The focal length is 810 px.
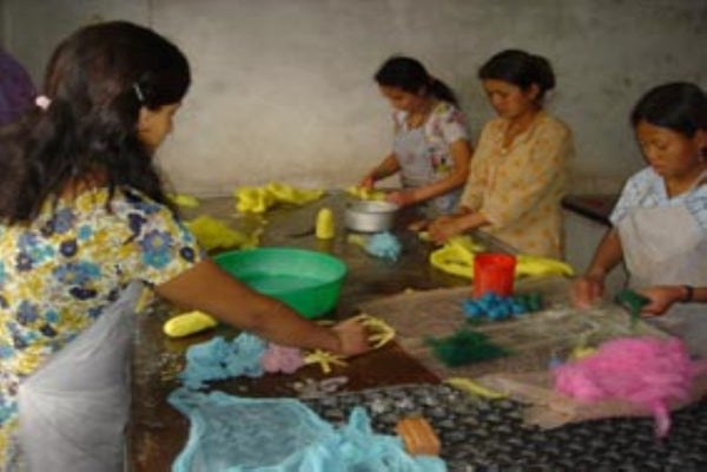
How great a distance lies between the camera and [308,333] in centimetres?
175

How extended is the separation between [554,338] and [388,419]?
60 centimetres

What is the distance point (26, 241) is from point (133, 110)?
13.2 inches

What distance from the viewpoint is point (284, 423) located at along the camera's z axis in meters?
1.49

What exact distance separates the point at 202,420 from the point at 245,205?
193cm

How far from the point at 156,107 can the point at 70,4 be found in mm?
2910

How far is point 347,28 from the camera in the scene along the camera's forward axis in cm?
450

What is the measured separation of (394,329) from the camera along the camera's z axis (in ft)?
6.52

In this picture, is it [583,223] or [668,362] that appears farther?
[583,223]

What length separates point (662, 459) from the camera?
4.64 feet

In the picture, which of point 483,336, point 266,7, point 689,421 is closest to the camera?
point 689,421

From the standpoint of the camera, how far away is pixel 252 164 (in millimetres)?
4637

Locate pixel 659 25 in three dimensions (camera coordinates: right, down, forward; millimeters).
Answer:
(1845, -1269, 4867)

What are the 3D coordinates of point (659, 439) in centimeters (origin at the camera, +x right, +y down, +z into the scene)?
(57, 38, 149)

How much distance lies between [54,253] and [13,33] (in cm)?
295

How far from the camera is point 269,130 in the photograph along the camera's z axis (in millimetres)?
4594

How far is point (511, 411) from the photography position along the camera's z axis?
5.17 ft

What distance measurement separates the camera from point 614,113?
496 cm

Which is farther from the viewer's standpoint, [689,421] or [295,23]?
[295,23]

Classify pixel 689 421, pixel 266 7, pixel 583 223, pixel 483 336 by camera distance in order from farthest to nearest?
pixel 583 223, pixel 266 7, pixel 483 336, pixel 689 421

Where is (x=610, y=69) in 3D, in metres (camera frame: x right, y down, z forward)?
(1.56, -1.01, 4.89)

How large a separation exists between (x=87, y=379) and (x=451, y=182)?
2113 millimetres
